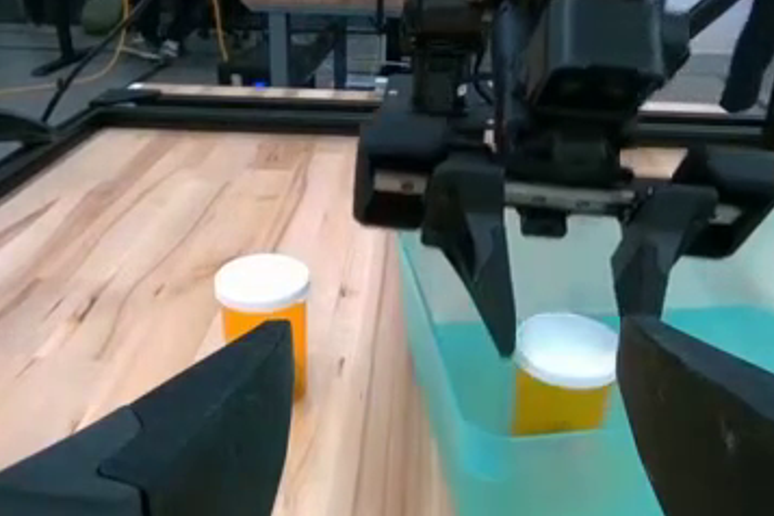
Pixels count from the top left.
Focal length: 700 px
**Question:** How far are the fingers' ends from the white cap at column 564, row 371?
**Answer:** about 0.164m

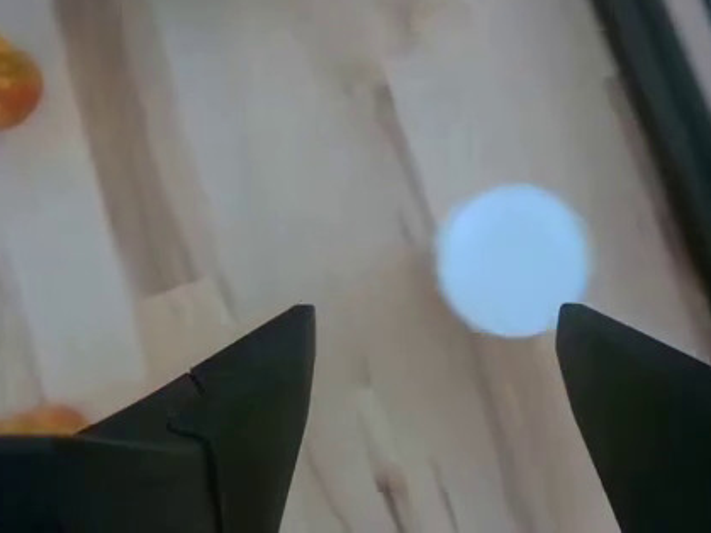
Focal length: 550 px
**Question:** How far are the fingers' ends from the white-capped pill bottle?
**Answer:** about 0.059m

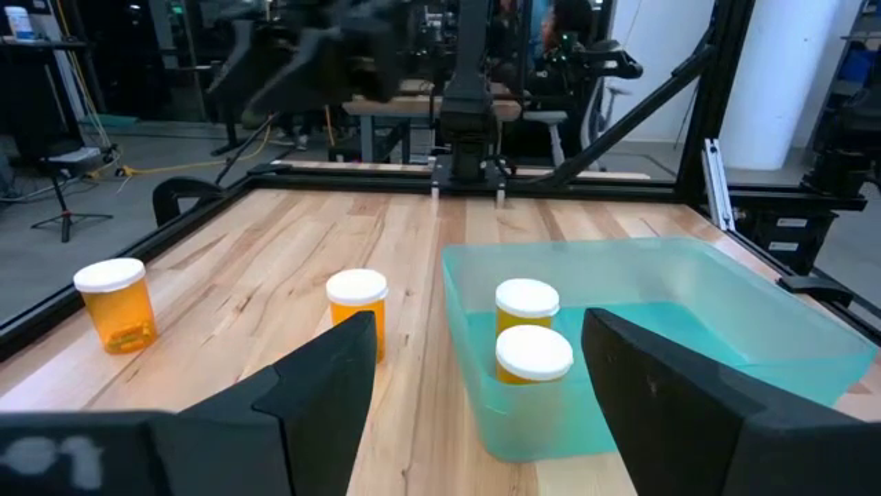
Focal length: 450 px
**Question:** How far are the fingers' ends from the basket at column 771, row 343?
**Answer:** about 0.358m

